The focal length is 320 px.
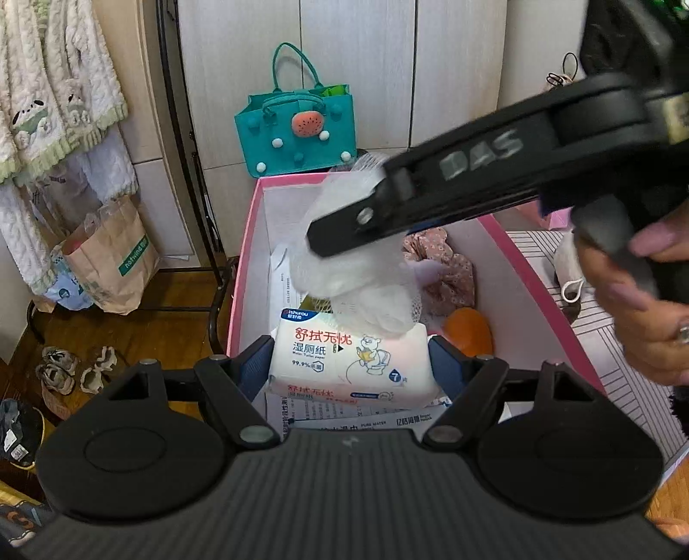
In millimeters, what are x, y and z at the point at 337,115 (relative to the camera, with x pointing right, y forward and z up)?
(-28, 754, 383)

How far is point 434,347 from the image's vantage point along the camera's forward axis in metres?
0.132

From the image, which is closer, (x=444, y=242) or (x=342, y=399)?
(x=342, y=399)

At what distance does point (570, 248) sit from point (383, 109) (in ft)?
2.661

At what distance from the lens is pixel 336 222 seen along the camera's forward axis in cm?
12.7

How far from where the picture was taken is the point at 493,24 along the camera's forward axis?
2.568 feet

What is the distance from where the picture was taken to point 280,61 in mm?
785

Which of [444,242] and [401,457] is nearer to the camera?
[401,457]

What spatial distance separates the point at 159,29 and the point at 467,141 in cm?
77.8

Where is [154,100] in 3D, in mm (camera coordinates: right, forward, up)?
(-663, 847, 570)

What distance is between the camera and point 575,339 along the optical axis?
0.527 feet

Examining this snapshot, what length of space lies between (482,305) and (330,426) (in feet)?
0.573

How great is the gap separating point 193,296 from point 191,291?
0.115ft

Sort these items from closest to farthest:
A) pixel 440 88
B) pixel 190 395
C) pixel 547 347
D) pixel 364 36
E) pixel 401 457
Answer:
pixel 401 457, pixel 190 395, pixel 547 347, pixel 364 36, pixel 440 88

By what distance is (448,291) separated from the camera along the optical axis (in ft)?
0.948

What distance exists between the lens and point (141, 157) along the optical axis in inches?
37.82

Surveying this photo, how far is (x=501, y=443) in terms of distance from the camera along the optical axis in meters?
0.053

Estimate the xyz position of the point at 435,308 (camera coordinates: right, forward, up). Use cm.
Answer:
(8.1, 28.9, -3.9)

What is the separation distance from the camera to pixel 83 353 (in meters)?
0.942

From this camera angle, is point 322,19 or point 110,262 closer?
point 322,19

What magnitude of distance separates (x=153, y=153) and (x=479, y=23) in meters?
1.229

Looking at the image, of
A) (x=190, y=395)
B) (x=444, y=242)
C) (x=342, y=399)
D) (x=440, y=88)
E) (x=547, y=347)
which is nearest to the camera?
(x=190, y=395)

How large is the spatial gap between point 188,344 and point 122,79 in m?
0.983
